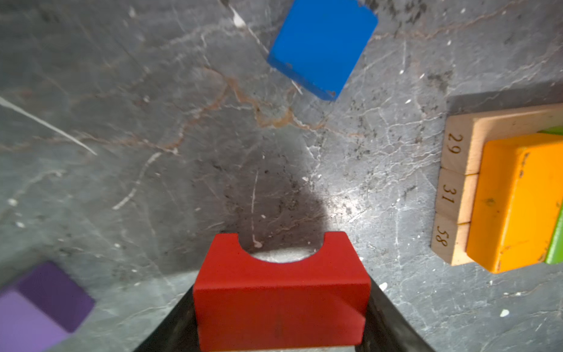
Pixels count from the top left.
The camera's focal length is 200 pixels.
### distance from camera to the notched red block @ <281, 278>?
About 3 in.

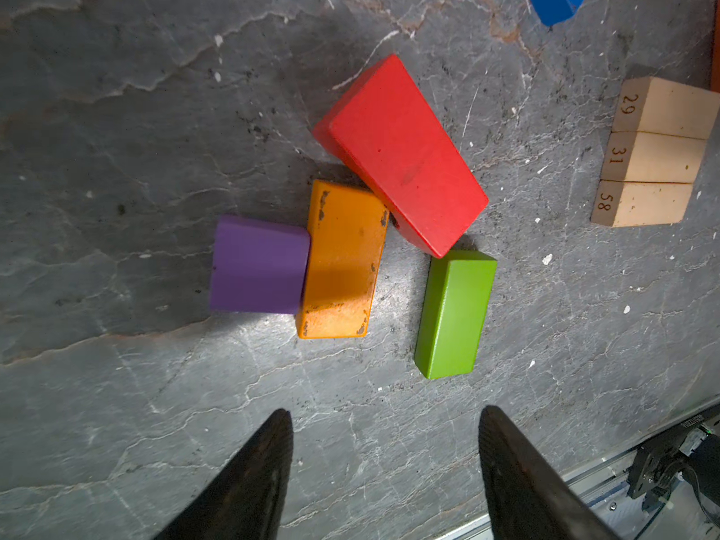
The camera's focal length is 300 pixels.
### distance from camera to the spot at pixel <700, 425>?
About 13 in.

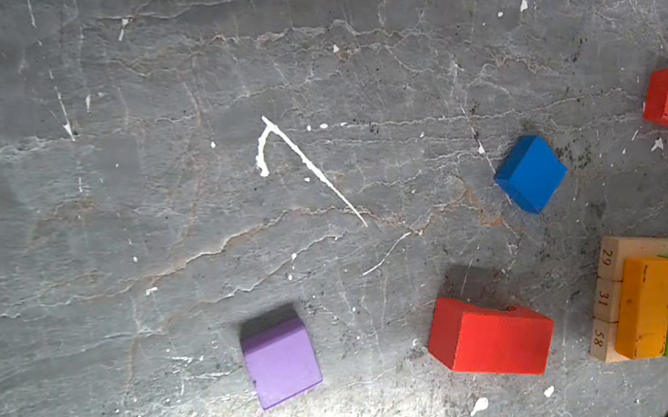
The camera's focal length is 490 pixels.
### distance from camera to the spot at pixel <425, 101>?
About 10 in.

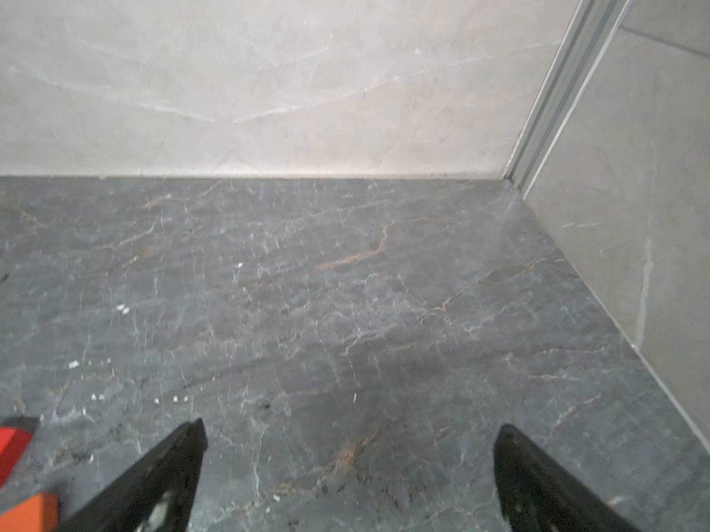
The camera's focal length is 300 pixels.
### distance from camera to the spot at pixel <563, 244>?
About 17 in.

